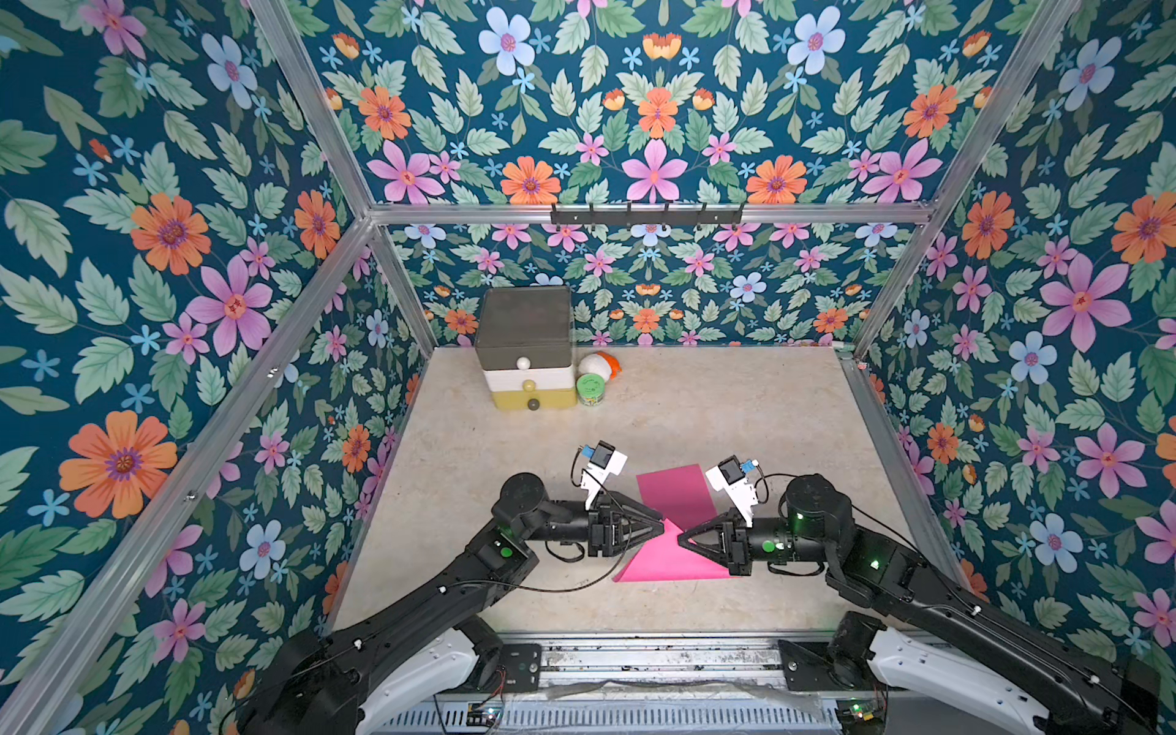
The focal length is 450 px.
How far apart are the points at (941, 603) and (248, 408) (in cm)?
90.6
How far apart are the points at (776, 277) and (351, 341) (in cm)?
97.3
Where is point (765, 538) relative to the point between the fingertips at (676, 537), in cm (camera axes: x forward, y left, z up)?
-5.8, -10.9, 1.9
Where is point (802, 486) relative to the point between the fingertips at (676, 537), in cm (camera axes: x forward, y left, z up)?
-9.7, -14.2, 9.5
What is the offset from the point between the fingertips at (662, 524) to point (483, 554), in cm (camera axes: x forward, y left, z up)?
-4.9, 23.8, -2.4
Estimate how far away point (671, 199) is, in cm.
93.8
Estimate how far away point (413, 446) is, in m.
1.036
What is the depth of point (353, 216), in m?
0.929
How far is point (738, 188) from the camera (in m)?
0.925
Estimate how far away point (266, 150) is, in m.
0.709
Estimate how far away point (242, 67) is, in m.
0.667
